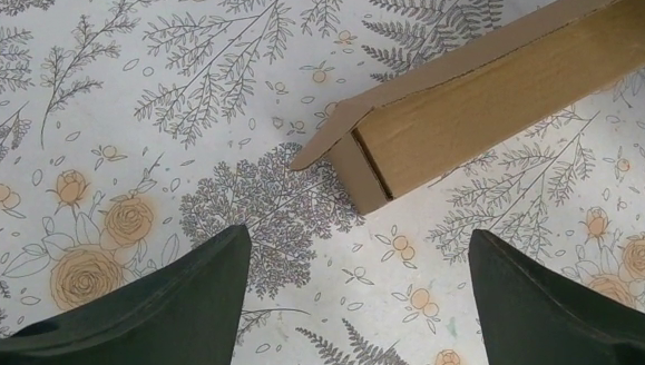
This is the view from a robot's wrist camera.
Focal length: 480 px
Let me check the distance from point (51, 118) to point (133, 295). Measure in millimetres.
around 252 millimetres
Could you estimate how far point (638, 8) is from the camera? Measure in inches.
around 9.1 inches
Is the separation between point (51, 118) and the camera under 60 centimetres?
yes
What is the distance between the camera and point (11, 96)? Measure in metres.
around 0.305 metres
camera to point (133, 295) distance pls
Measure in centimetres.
around 9.5 centimetres
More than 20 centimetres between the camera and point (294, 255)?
yes
